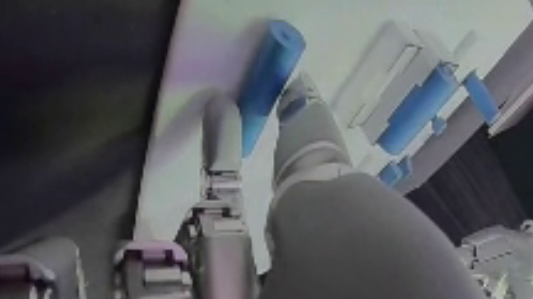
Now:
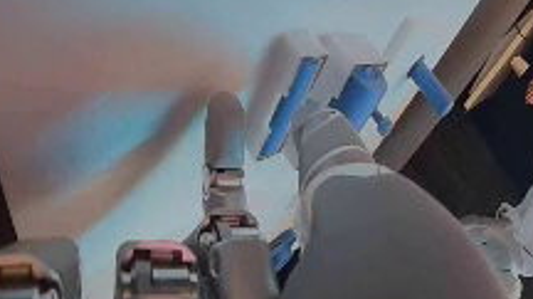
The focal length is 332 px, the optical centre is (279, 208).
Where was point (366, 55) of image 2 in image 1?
[444, 54]
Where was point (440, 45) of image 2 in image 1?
[490, 61]
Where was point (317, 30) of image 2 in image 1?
[411, 23]
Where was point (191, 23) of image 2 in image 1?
out of view
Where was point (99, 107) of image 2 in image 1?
[256, 38]
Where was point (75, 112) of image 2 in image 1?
[238, 35]
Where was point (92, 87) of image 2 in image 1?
[258, 18]
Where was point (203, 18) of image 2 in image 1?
out of view
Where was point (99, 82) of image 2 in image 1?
[265, 16]
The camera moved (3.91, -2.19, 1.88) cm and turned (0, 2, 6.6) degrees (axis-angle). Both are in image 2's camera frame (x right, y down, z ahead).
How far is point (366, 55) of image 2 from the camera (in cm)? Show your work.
Same point in image 1: (444, 54)
Lens distortion: too large to triangulate
Depth by eye ≈ 16.1 cm
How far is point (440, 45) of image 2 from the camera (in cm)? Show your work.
Same point in image 1: (490, 61)
Lens distortion: too large to triangulate
Depth by eye ≈ 28.7 cm
